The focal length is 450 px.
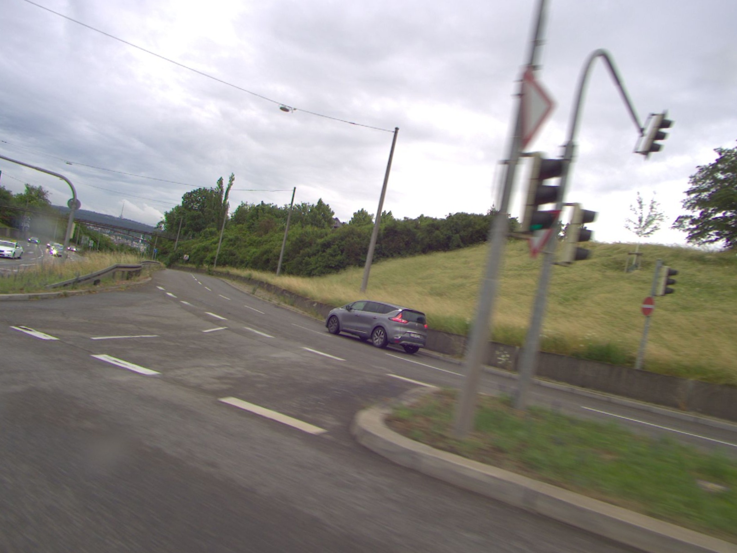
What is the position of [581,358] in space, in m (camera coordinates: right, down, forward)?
(6.78, 2.50, 14.27)

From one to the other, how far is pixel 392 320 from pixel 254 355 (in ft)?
25.1

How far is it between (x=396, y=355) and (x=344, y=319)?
12.7ft

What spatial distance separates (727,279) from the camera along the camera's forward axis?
66.5ft

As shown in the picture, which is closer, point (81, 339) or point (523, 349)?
point (81, 339)

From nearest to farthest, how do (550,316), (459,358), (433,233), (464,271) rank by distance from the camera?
(459,358) < (550,316) < (464,271) < (433,233)

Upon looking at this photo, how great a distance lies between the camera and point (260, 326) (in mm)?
15014

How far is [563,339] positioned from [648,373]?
2813mm

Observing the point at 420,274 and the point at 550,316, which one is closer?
the point at 550,316

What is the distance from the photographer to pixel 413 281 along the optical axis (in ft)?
102

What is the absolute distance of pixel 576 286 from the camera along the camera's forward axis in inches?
880

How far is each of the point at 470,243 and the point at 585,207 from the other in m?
37.2

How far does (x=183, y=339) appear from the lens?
1003 centimetres

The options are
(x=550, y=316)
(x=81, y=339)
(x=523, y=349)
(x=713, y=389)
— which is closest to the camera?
(x=81, y=339)

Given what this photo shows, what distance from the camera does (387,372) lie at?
9521 millimetres

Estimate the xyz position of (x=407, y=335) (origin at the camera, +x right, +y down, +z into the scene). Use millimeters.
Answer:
(1350, 1946, 15522)

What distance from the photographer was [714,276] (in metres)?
20.6

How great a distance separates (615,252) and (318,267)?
1106 inches

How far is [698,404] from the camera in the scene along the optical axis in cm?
1184

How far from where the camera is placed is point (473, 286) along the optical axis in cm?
2581

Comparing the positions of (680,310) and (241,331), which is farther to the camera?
(680,310)

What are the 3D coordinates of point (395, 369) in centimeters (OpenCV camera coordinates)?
(62, 205, 1033)

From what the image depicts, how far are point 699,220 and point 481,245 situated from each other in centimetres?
1556
